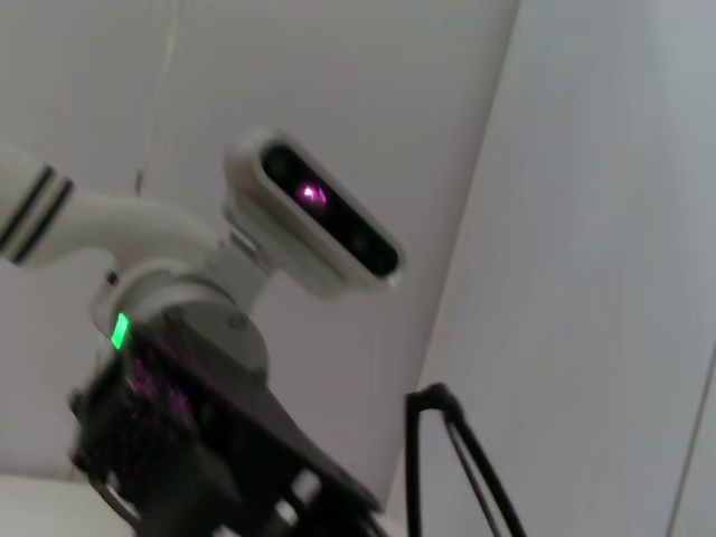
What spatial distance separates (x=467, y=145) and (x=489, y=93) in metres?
0.066

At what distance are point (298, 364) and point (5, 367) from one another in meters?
0.301

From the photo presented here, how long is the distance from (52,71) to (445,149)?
43.0 centimetres

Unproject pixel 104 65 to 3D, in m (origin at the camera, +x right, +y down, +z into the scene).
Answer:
(-0.253, -0.199, 0.664)

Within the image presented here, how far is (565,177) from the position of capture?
2.410 feet

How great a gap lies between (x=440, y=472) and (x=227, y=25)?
0.545 m

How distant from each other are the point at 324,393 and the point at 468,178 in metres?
0.310

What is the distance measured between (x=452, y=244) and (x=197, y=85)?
0.342 meters

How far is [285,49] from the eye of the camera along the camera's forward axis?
2.380ft

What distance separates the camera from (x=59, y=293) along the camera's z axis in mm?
683

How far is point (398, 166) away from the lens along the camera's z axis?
79.9 centimetres

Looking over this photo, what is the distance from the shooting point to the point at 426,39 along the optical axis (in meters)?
0.782

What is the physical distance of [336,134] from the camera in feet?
2.506

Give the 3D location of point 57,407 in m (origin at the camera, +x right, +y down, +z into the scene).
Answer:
(-0.316, 0.141, 0.701)

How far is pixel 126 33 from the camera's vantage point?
26.18 inches

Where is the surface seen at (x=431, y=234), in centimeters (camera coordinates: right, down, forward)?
(8.0, -4.4, 82.6)

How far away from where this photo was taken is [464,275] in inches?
32.24

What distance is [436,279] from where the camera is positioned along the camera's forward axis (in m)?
0.828
